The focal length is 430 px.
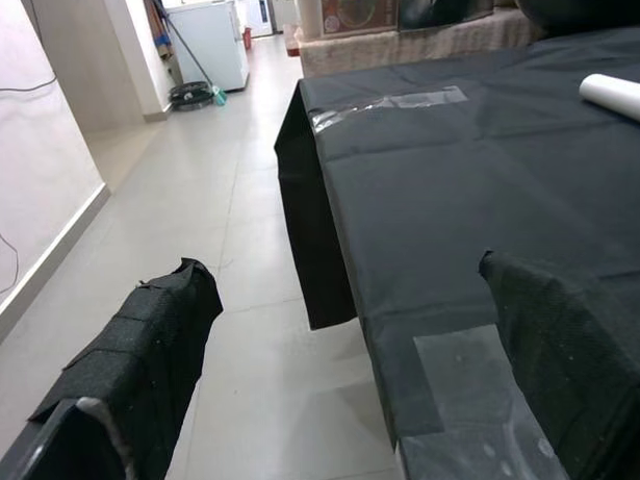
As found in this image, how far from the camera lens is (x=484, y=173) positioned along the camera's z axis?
13.38 inches

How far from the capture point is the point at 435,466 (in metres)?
0.154

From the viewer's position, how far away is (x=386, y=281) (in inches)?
9.64

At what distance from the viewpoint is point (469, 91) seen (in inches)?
20.48

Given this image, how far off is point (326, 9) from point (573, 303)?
1.132 meters

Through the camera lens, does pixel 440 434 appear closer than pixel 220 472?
Yes

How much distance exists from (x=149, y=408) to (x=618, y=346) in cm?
7.3

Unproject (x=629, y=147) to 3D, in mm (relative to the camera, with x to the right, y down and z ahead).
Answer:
(251, -75, 349)

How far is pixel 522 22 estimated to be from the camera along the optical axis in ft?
3.328

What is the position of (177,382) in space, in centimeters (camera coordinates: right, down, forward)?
(-2.7, 2.7, 8.0)

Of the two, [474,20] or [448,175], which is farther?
[474,20]

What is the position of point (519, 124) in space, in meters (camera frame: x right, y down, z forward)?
(0.193, -0.111, 0.416)

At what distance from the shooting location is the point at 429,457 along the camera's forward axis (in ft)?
0.517

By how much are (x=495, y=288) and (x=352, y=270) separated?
16.3 cm

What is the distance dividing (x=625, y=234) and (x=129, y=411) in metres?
0.286

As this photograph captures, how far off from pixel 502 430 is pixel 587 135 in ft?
1.037

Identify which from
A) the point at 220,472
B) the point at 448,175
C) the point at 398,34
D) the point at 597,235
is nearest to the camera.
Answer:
the point at 597,235

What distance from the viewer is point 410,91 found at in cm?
55.1

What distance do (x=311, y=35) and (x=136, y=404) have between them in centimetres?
116.0

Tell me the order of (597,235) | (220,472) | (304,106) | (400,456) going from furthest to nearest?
(220,472) > (304,106) > (597,235) > (400,456)

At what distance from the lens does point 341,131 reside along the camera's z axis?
1.494ft

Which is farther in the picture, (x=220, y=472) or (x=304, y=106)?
(x=220, y=472)

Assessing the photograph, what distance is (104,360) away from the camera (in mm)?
65
